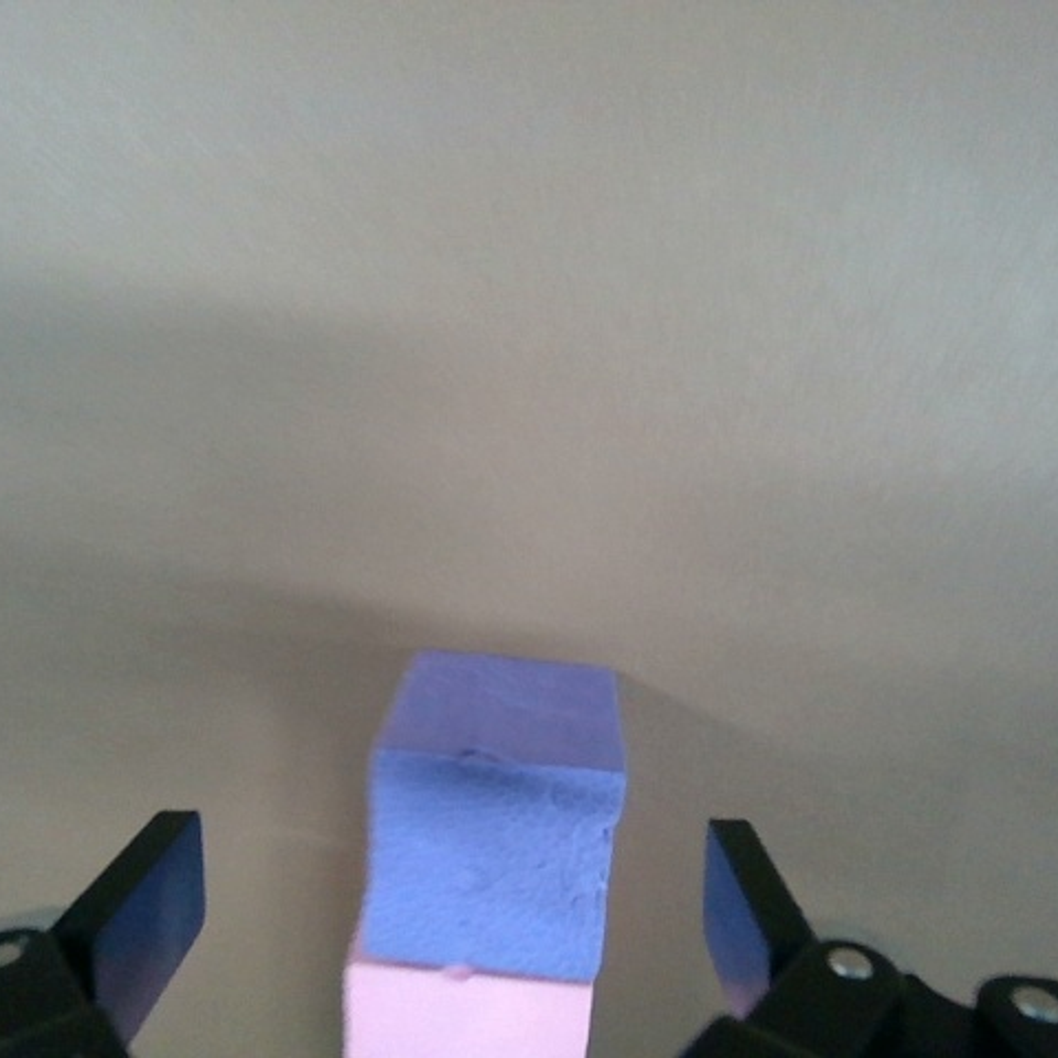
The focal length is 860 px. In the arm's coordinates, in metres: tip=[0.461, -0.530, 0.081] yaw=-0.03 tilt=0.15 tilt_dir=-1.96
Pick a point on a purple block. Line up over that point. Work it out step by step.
Purple block: at (497, 821)
Spot straight below the gripper: (466, 808)
Error right in the picture: about 0.006 m
Error up in the picture: about -0.004 m
Picture right, in the arm's axes = (cos(yaw), sin(yaw)) = (cos(-0.03), sin(-0.03)) = (1.000, -0.030)
Picture up, in the arm's axes = (-sin(yaw), cos(yaw)) = (0.030, 1.000)
Move = error right * picture right + error up * picture up = 0.006 * (1.000, -0.030) + (-0.004) * (0.030, 1.000) = (0.006, -0.004) m
Goal = tip + move = (0.461, -0.530) + (0.006, -0.004) = (0.467, -0.534) m
Length of the move = sqrt(0.006^2 + (-0.004)^2) = 0.007 m
Lined up before the move (within 0.02 m)? 0.007 < 0.02, so yes
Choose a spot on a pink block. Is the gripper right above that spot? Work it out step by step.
Pink block: at (466, 1019)
Spot straight below the gripper: (466, 808)
Error right in the picture: about -0.002 m
Error up in the picture: about -0.055 m
Picture right, in the arm's axes = (cos(yaw), sin(yaw)) = (cos(-0.03), sin(-0.03)) = (1.000, -0.030)
Picture up, in the arm's axes = (-sin(yaw), cos(yaw)) = (0.030, 1.000)
Move = error right * picture right + error up * picture up = -0.002 * (1.000, -0.030) + (-0.055) * (0.030, 1.000) = (-0.004, -0.055) m
Goal = tip + move = (0.461, -0.530) + (-0.004, -0.055) = (0.457, -0.585) m
Length of the move = sqrt((-0.004)^2 + (-0.055)^2) = 0.055 m
Lined up (within 0.02 m)? 0.055 >= 0.02, so no
